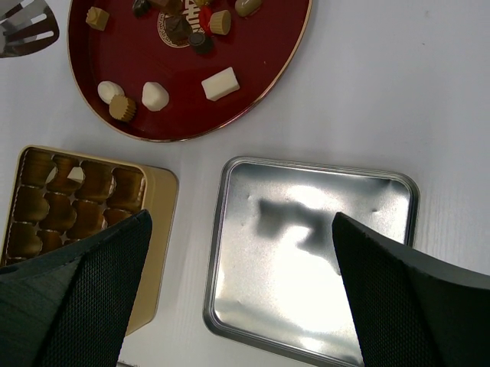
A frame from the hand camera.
Between the white block seen at x=218, y=86 and the plate seen at x=132, y=53, the end-of-arm tool is nearest to the white block.
